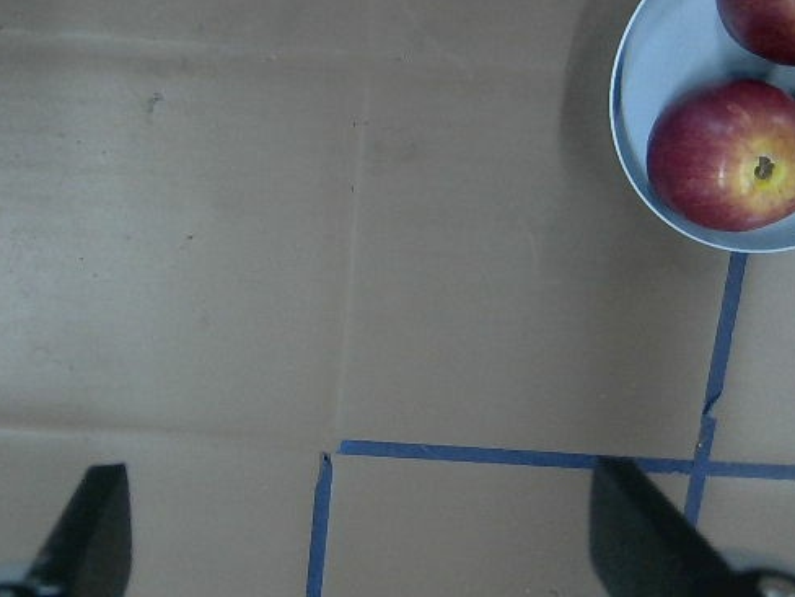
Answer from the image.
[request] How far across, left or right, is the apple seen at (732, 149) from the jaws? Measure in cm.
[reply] Should be 20.0 cm to the right.
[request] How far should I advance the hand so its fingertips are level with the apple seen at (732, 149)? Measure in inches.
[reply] Roughly 8.8 in ahead of the tips.
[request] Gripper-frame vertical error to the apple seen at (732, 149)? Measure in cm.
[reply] Go 6.4 cm up.
